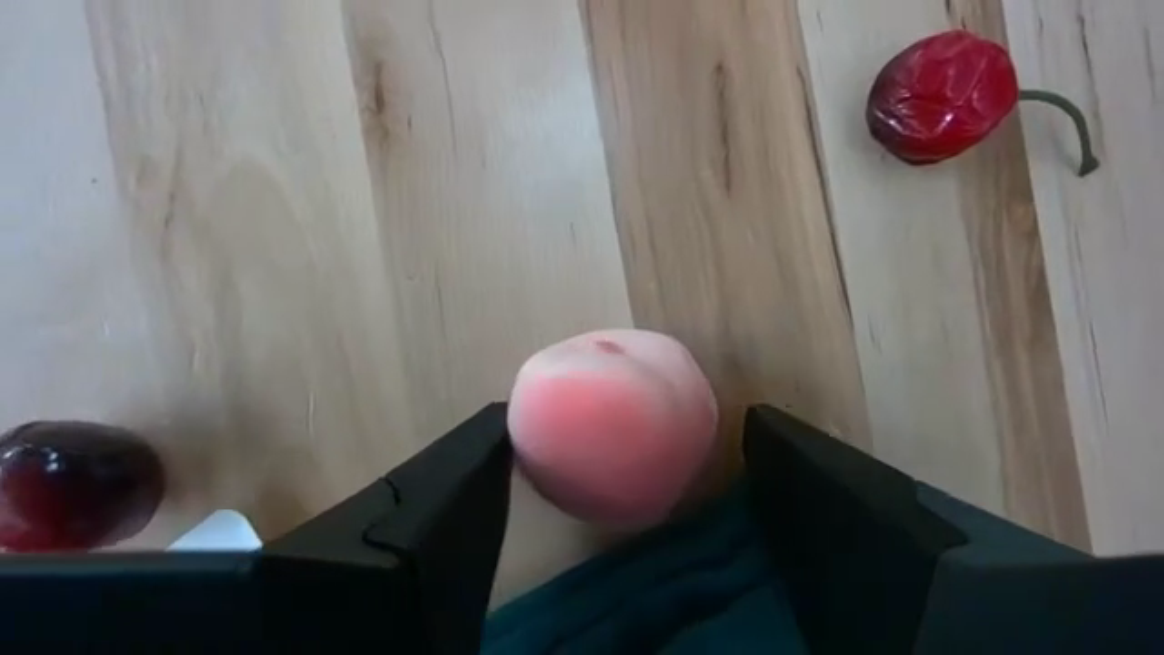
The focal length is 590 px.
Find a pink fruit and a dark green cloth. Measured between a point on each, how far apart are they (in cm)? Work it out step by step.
Pink fruit: pixel (612, 401), depth ~ 8.8 cm
Dark green cloth: pixel (681, 594), depth ~ 10.2 cm
Gap in the image plane ~ 3.8 cm
Depth gap = 10.2 - 8.8 = 1.4 cm
Distance = sqrt(gap in the image plane**2 + depth gap**2) = sqrt(3.8**2 + 1.4**2) = 4.0 cm
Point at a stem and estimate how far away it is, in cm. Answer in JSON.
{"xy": [1088, 157], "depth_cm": 12.1}
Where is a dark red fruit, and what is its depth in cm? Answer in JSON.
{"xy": [82, 479], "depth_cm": 8.9}
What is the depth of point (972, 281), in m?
0.12
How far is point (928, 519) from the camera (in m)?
0.07
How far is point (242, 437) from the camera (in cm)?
10.6
